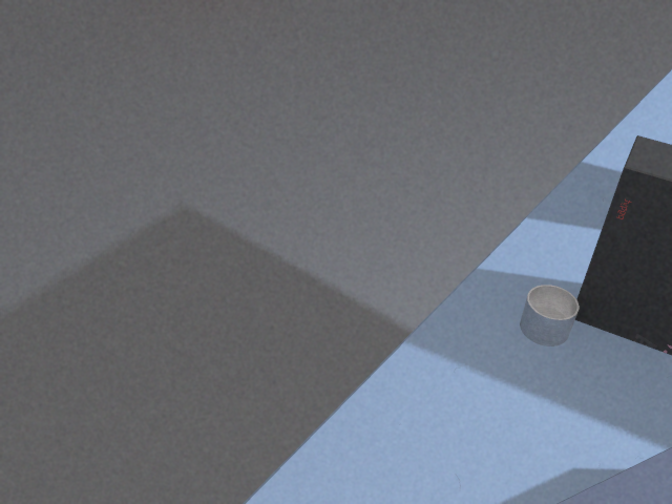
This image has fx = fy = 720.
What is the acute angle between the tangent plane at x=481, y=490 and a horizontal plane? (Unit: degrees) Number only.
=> 0
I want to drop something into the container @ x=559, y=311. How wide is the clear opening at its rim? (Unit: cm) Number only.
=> 3
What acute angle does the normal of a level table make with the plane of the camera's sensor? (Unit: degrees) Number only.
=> 40
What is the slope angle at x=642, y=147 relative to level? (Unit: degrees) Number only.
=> 0
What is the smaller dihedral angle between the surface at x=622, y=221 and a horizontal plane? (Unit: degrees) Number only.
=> 90
